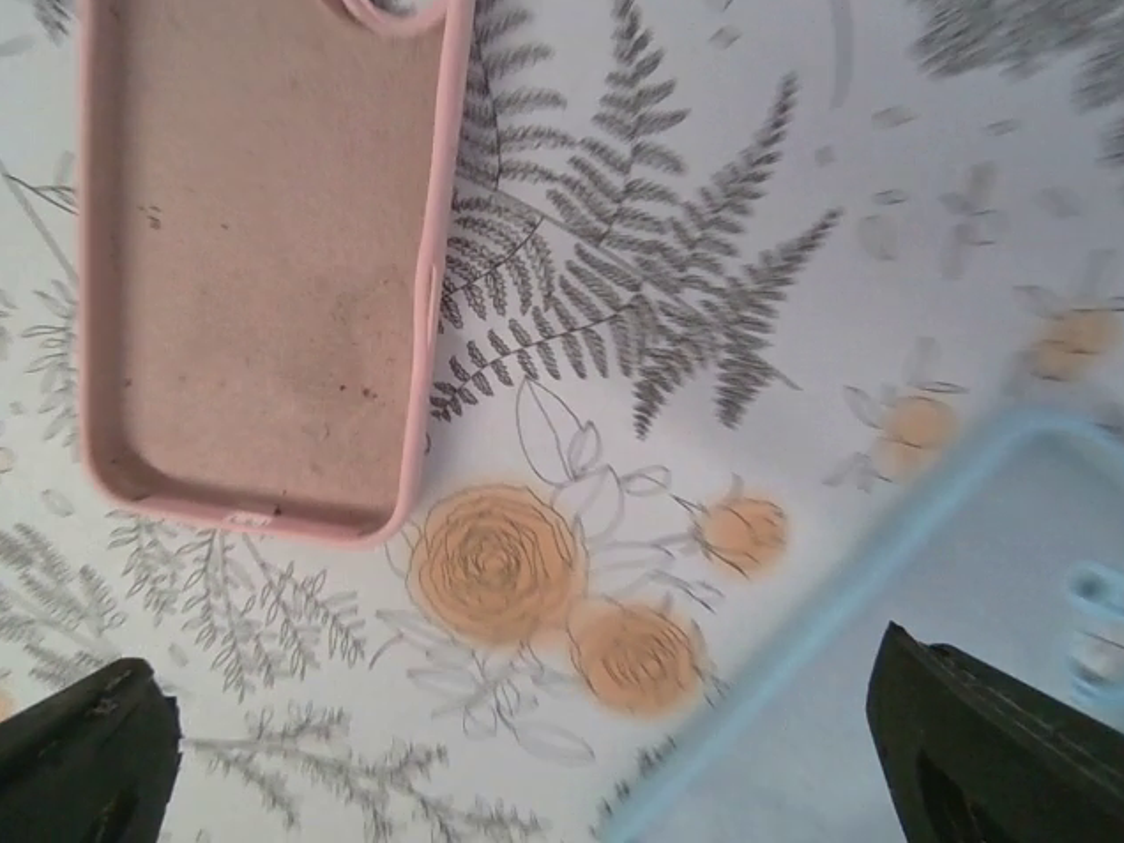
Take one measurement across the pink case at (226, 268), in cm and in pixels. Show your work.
True size ≈ 7.8 cm
Edges: (81, 267), (440, 270)
Apparent size = √((440 - 81)² + (270 - 267)²) = 359 px
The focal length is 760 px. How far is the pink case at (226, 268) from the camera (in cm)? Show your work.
Distance = focal length × true size / apparent size = 760 × 7.8 / 359 = 16.5 cm
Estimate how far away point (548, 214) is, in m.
0.16
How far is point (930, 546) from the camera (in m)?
0.17
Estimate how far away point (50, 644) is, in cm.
18.9
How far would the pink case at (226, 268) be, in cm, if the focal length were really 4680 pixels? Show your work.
Distance = focal length × true size / apparent size = 4680 × 7.8 / 359 = 101.7 cm
